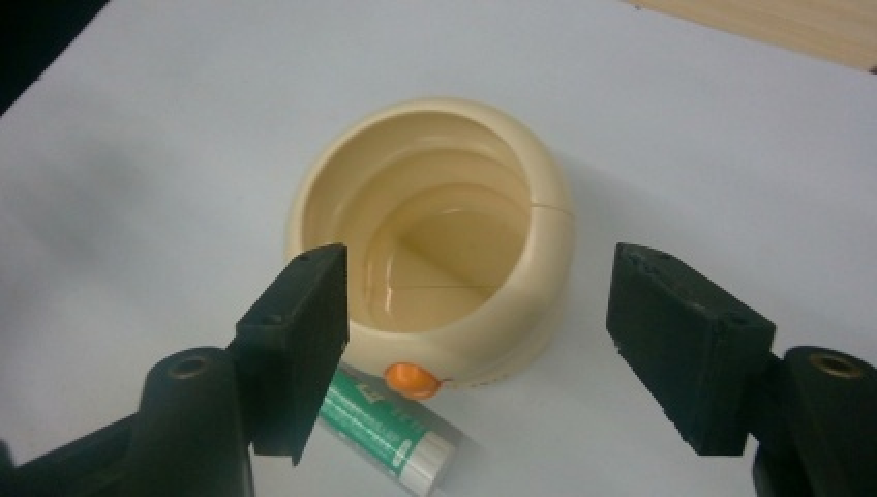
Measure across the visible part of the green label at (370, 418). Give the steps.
Actual size ≈ 2.2 cm
Endpoints: (354, 442), (384, 400)
Size in the image = √((384 - 354)² + (442 - 400)²) = 52 px
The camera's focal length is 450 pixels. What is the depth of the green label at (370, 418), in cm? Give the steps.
Distance = focal length · actual size / size in the image = 450 · 2.2 / 52 = 19.0 cm
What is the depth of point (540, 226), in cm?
13.4
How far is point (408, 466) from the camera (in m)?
0.190
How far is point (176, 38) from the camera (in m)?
0.362
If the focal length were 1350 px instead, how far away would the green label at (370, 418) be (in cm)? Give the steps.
Distance = focal length · actual size / size in the image = 1350 · 2.2 / 52 = 57.1 cm
